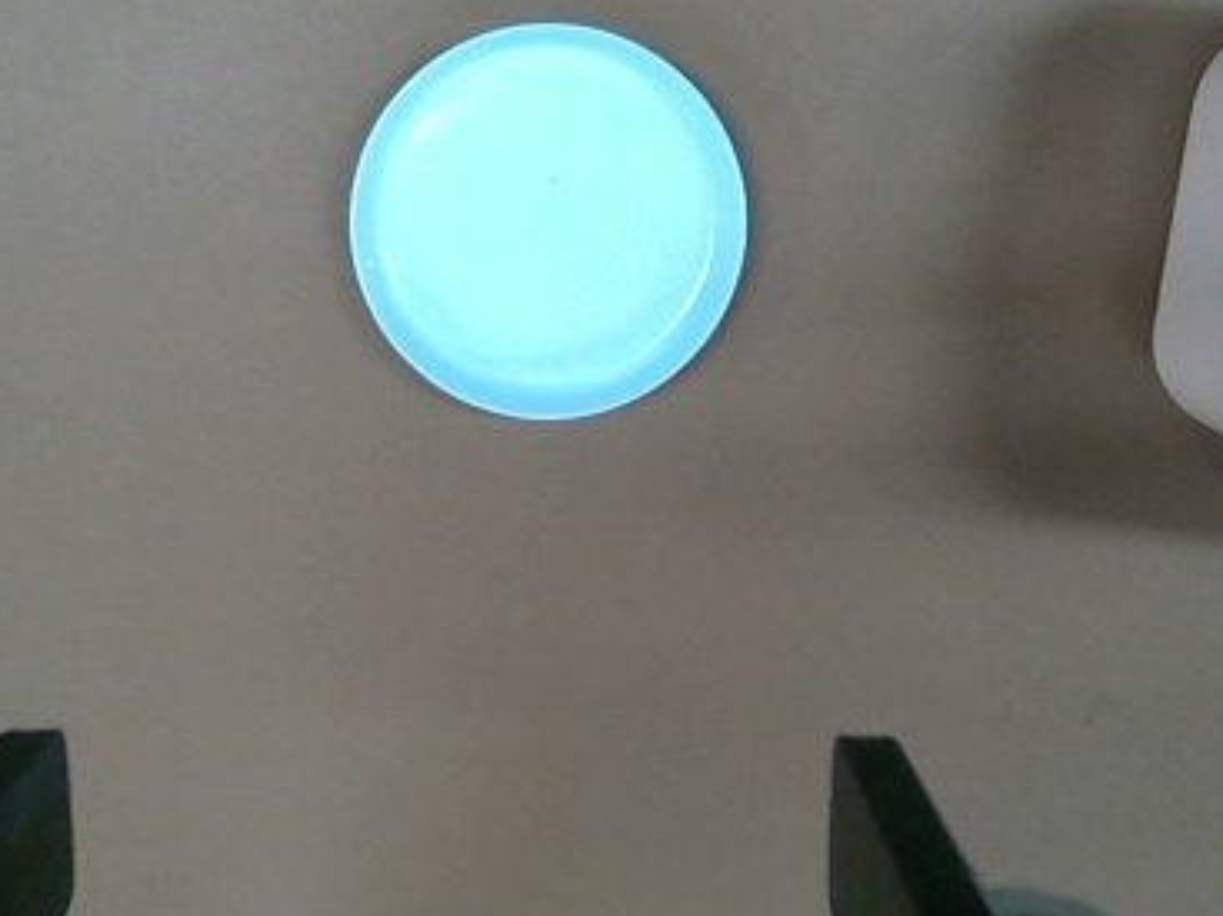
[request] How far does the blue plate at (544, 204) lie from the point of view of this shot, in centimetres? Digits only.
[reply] 62
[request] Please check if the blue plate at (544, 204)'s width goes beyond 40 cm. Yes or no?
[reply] no
